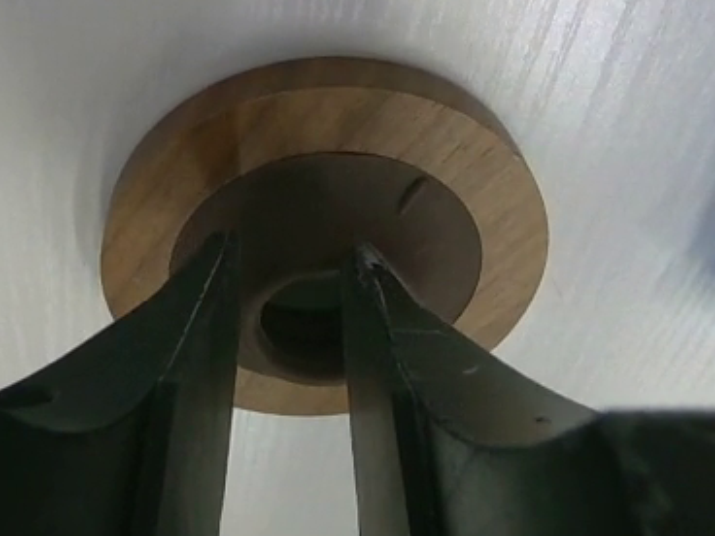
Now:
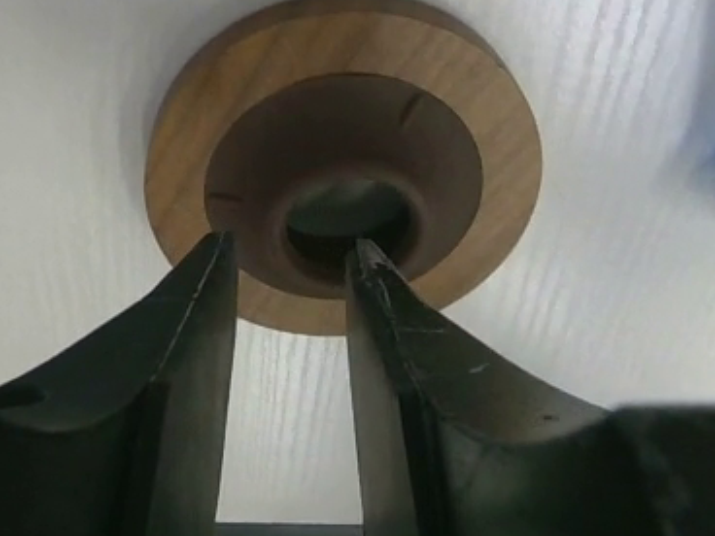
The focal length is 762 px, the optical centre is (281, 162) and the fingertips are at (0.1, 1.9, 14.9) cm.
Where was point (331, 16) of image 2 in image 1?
[333, 88]
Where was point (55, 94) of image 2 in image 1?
[9, 159]
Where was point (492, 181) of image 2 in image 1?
[491, 270]
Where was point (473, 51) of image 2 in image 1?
[487, 136]
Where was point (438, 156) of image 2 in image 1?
[435, 244]
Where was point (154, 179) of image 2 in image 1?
[113, 250]
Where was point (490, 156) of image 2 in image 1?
[492, 245]
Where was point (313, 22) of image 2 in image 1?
[313, 93]
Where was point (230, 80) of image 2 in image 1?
[211, 147]
